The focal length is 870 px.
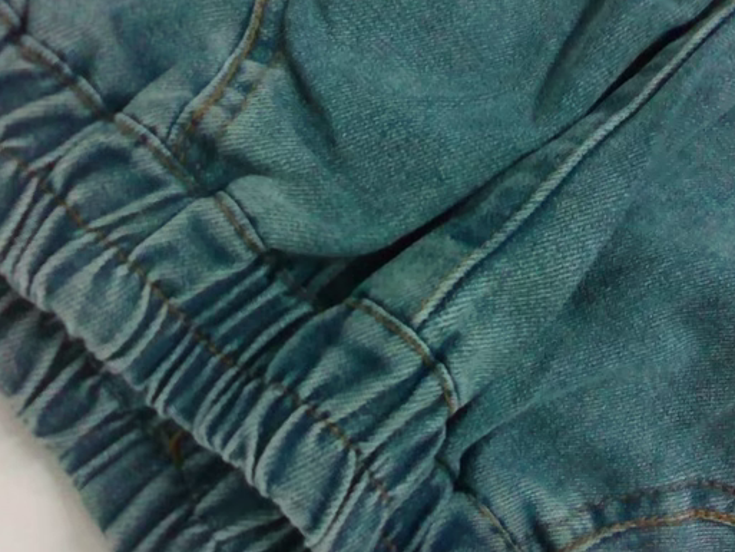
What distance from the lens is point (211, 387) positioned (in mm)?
188

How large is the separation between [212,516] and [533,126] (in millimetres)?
124

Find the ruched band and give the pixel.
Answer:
(205,382)

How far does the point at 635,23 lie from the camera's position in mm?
241

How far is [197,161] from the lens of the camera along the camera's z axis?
7.73 inches

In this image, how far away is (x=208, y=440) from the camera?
186 millimetres

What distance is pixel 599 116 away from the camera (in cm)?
23.6

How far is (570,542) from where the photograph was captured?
21.4 centimetres

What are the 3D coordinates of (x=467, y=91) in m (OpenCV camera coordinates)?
(0.026, -0.049, 0.230)

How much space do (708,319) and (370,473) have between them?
0.362ft

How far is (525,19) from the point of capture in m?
0.243

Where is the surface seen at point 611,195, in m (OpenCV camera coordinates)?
(0.062, -0.021, 0.224)

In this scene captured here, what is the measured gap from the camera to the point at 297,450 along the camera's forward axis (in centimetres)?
18.6

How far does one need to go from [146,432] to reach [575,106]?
135 millimetres

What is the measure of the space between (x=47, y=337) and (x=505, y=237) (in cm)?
10.7
